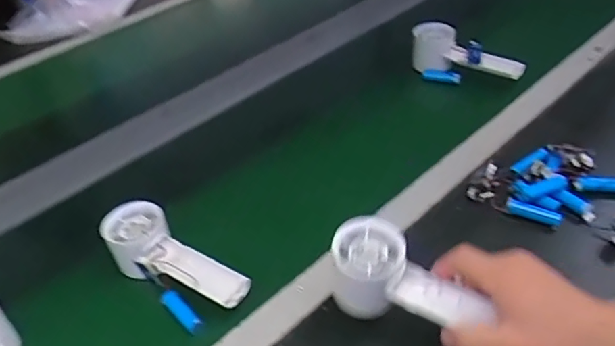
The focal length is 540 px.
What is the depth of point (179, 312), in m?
0.482
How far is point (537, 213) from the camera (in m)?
0.536
